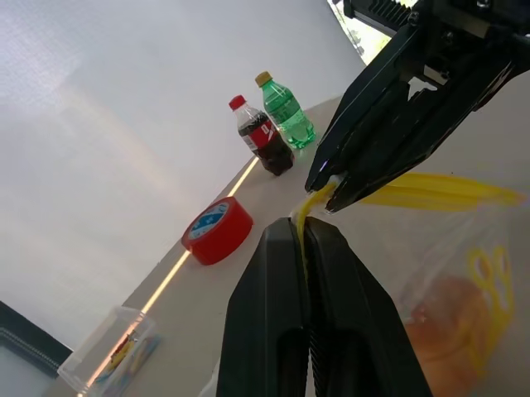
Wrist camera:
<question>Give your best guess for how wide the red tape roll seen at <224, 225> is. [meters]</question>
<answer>The real width of the red tape roll seen at <224, 225> is roughly 0.111m.</answer>
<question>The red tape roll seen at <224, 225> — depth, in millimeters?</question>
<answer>The camera sees the red tape roll seen at <224, 225> at a depth of 518mm.</answer>
